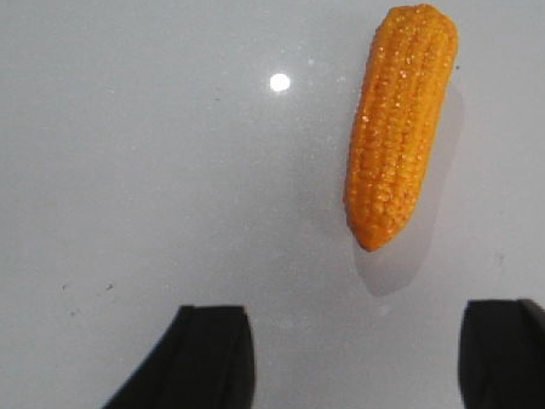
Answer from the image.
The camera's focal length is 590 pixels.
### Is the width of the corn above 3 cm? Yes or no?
Yes.

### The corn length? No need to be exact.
13 cm.

